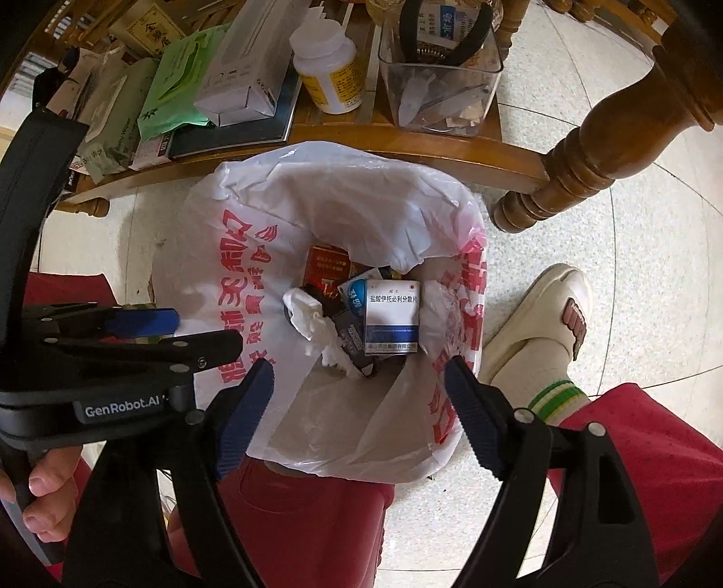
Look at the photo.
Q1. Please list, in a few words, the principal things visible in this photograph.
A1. Lined bin, small boxes, white bottle, clear container, wooden furniture, gripper

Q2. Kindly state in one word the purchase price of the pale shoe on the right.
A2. Unknown

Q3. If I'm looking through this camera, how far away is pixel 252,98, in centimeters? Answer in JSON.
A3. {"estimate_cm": 17.6}

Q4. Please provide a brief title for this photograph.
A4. Gripper Above Discarded Cartons

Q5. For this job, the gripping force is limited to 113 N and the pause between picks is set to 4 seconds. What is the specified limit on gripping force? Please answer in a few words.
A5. 113 N

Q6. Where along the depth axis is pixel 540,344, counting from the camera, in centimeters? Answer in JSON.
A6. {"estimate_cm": 27.8}

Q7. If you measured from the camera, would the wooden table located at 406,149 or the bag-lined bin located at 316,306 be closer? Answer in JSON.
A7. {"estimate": "wooden table"}

